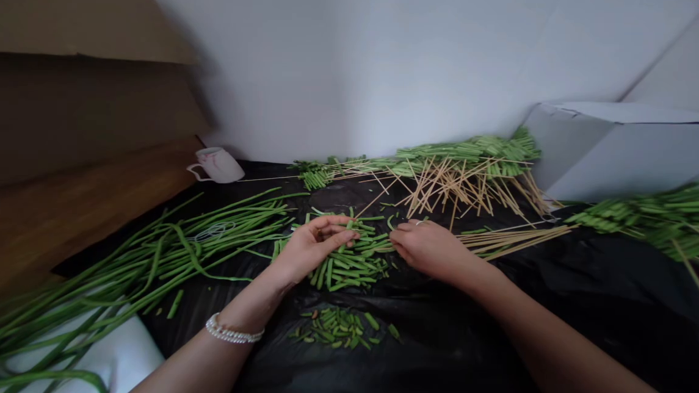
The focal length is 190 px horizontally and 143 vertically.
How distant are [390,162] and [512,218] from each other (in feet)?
1.094

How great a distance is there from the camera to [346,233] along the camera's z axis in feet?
0.867

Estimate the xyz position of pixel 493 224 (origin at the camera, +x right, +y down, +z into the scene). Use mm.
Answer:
(288, 76, 369)

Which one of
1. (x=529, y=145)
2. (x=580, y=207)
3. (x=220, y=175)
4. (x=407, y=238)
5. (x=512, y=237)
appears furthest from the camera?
(x=220, y=175)

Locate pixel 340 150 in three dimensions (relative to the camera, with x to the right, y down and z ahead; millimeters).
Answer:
(-30, -201, 628)

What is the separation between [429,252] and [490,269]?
0.066 m

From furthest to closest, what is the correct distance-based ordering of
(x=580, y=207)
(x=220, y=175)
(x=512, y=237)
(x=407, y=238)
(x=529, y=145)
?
(x=220, y=175)
(x=529, y=145)
(x=580, y=207)
(x=512, y=237)
(x=407, y=238)

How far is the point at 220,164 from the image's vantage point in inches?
21.44

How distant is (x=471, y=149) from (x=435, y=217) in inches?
9.11

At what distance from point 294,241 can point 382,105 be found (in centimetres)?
56.7

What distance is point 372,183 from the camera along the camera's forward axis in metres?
0.524

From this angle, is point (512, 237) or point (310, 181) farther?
point (310, 181)

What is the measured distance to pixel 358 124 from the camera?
0.594 m

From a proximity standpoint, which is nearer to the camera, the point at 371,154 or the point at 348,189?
the point at 348,189

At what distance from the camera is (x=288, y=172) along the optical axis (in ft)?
2.023

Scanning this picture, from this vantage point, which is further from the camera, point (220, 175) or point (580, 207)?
point (220, 175)

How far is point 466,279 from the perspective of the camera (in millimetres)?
196

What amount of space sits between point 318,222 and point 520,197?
0.464m

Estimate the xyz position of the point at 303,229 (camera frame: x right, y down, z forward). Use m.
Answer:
(-0.063, 0.059, 0.260)

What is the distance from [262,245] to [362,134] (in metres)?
0.495

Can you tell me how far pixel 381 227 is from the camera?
0.385m

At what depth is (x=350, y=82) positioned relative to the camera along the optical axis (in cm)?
54.6

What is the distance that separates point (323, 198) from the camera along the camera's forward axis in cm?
49.1
